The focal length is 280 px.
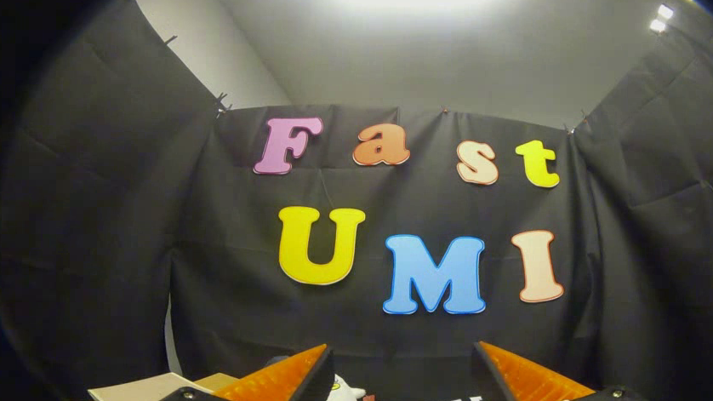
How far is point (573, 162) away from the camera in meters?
0.992

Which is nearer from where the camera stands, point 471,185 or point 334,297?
point 334,297

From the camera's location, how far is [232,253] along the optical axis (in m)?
1.003

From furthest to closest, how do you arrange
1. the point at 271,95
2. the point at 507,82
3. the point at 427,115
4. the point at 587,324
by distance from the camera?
1. the point at 271,95
2. the point at 507,82
3. the point at 427,115
4. the point at 587,324

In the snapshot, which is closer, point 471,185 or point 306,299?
point 306,299

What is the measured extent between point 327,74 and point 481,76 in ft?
5.029

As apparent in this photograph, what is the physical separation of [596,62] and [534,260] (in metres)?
2.337

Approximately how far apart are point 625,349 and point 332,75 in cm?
322.6

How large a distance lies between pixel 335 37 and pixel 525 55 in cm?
170.9

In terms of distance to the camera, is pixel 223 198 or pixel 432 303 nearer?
pixel 432 303

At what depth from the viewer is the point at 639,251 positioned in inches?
20.69

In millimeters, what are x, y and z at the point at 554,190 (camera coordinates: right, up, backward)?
(814, 79, -959)

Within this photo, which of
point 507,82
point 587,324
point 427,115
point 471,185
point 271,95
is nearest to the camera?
point 587,324

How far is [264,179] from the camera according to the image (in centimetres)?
115.6

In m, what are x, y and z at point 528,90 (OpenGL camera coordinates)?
(1.567, 1.300, -2.135)

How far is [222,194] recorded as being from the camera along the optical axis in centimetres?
112.4

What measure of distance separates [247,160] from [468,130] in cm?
101.3

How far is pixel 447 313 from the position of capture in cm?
81.3

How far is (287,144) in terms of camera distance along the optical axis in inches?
48.43

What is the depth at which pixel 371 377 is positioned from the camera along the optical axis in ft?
2.453

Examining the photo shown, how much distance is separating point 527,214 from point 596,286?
0.421 meters

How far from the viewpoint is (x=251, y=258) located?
99.3cm

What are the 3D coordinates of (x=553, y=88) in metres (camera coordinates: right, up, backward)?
(1.769, 1.336, -1.978)
